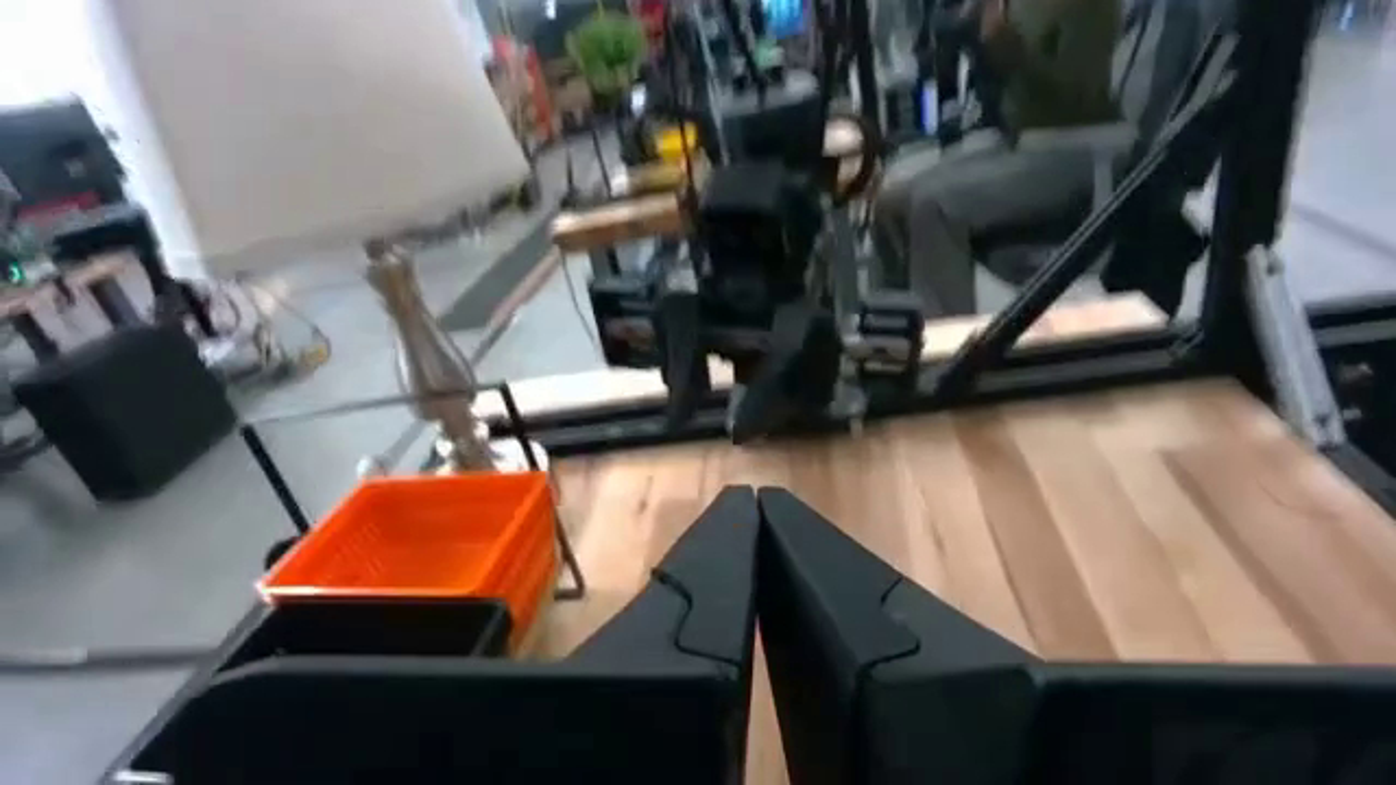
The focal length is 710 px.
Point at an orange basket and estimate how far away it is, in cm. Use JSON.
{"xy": [432, 537], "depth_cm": 50.6}
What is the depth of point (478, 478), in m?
0.481
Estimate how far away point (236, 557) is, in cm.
230.6
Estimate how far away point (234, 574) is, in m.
2.230
